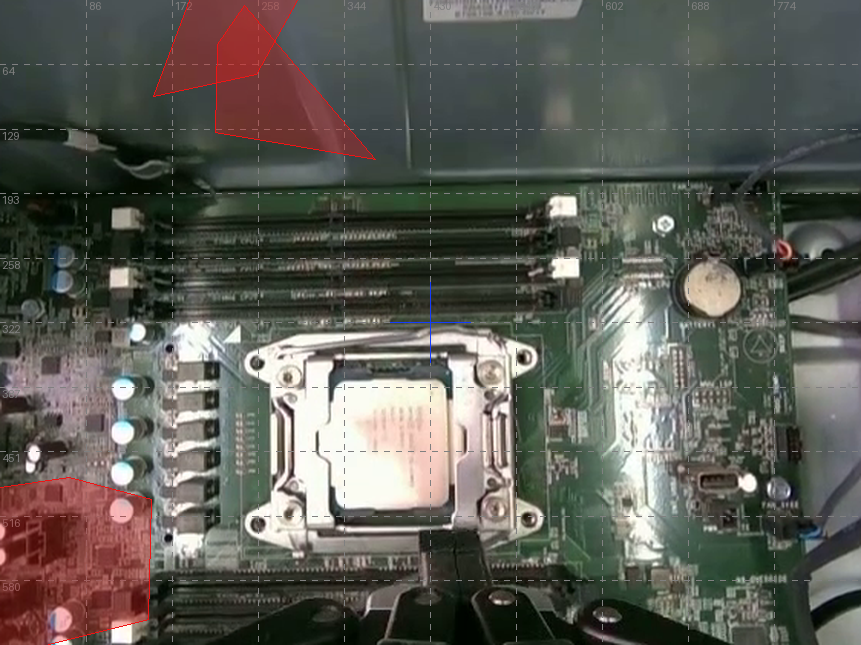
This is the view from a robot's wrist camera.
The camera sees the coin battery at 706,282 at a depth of 8.3 inches.
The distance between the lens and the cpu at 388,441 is 8.1 inches.
